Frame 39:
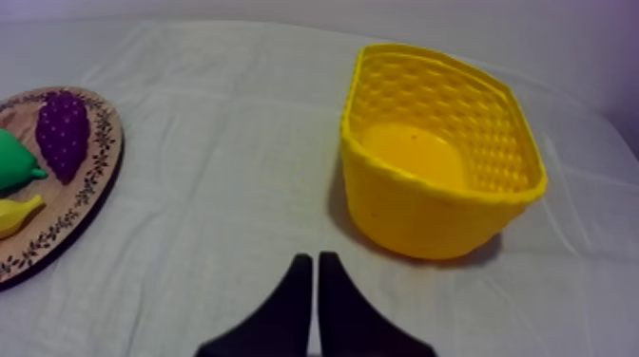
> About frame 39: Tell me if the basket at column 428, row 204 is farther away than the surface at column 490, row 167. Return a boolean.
False
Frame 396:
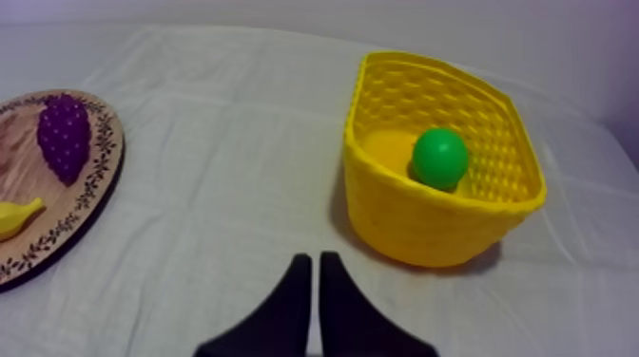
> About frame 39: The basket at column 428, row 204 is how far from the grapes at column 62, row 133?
0.339 m
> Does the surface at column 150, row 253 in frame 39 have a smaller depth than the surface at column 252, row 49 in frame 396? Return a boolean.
True
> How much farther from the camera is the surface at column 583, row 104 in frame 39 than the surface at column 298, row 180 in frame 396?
0.282 m
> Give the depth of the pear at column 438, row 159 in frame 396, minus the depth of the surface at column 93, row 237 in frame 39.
0.074 m
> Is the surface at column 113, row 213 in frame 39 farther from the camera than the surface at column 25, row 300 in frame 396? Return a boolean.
True
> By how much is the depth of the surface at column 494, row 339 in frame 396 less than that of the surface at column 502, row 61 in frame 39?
0.351 m
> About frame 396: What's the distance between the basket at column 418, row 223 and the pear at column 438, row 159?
0.100 m
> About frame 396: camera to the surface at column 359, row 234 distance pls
0.320 m
